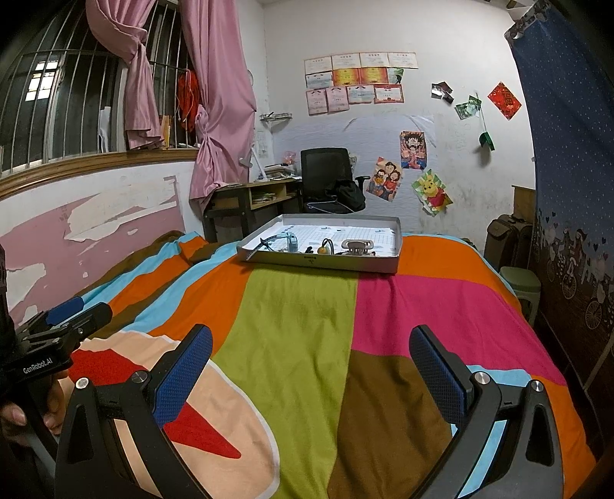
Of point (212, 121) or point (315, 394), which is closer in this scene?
point (315, 394)

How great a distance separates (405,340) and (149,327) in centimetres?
52.0

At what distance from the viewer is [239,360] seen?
0.346 m

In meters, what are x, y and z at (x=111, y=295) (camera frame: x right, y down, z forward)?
(-0.753, 0.140, 0.658)

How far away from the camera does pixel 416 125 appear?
1800 millimetres

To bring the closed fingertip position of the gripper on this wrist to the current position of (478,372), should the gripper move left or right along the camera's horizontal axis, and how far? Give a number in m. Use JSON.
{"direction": "right", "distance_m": 0.061}

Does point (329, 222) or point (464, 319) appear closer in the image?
point (464, 319)

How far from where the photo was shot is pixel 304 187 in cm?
197.5

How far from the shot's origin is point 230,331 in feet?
1.304

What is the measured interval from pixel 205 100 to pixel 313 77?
1253 mm

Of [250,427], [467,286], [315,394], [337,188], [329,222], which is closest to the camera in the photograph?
[250,427]

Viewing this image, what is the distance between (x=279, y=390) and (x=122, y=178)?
117.0cm

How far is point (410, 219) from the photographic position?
214.4 cm

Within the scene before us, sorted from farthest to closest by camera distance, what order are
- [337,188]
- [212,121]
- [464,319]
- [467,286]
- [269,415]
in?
[337,188]
[212,121]
[467,286]
[464,319]
[269,415]

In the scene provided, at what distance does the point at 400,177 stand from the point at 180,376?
2.317 metres

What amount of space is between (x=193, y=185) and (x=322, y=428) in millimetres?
1453

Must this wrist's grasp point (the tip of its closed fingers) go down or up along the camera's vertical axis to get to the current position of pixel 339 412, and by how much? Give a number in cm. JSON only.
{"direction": "down", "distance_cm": 15.9}

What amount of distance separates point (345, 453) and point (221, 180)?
1540mm

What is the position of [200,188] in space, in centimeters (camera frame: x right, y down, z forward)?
(-66.0, -43.0, 128.7)

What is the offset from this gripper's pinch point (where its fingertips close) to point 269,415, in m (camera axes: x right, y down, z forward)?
(-0.052, 0.168, 0.127)

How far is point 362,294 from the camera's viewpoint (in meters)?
0.400

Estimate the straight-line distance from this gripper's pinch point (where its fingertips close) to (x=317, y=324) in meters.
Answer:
0.269

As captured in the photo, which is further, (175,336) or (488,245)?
(488,245)

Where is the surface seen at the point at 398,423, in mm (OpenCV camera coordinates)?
(105, 196, 214)

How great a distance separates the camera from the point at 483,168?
1695 millimetres

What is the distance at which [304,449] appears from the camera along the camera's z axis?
204 mm

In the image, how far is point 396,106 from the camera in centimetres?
179.0
